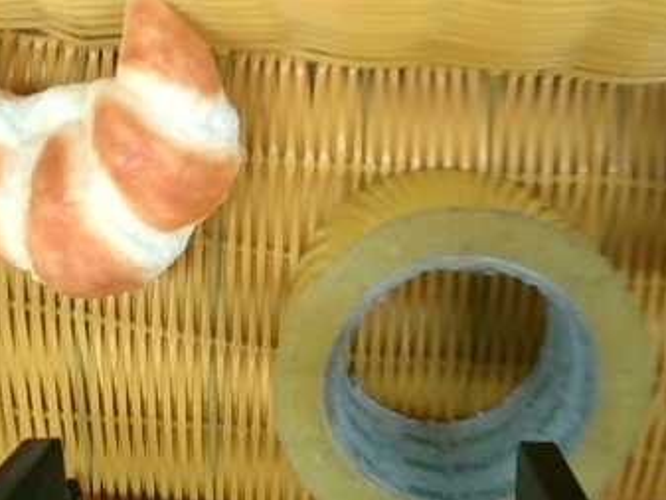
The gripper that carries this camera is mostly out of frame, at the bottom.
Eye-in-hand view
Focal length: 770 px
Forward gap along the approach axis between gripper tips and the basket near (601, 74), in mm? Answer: 87 mm
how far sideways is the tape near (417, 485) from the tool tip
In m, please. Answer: right 0.04 m
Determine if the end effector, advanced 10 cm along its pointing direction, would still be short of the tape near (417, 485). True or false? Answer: false
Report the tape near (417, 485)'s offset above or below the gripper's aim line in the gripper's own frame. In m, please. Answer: down 0.04 m
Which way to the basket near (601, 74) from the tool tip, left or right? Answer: right
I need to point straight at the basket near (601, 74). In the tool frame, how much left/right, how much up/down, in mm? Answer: right 94 mm; up 94 mm
